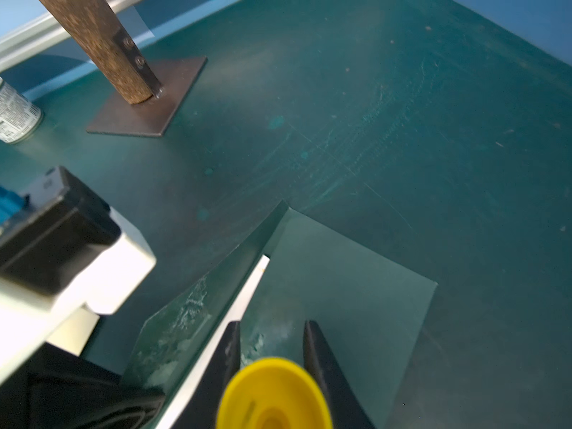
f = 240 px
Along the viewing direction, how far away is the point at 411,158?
The camera is 22.0 cm from the point at 411,158.
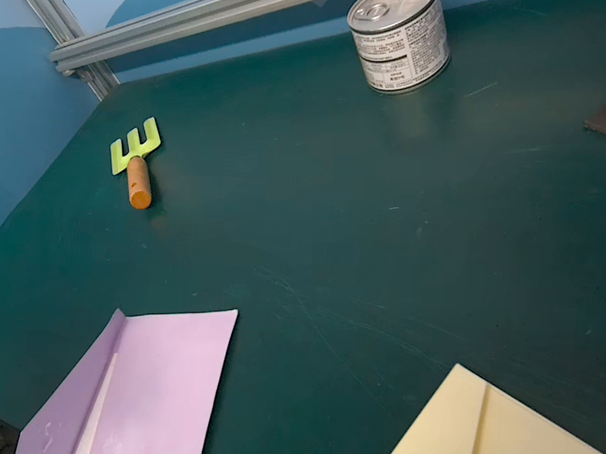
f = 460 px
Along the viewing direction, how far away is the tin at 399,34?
The camera is 41.3 cm from the tin at 399,34.
